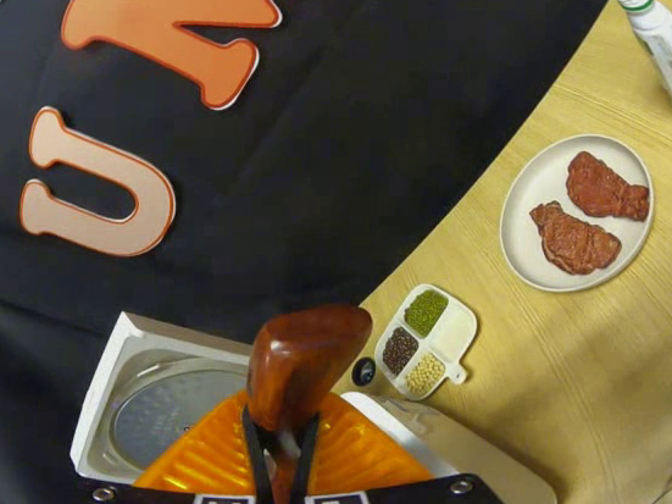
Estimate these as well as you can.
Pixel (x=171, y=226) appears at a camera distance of 65.1 cm.
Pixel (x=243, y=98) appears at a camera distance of 51.8 cm.
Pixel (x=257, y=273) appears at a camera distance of 77.3 cm.
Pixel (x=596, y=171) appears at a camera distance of 38.8 cm.
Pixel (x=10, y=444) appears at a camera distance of 46.6 cm.
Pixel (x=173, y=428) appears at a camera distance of 30.4 cm.
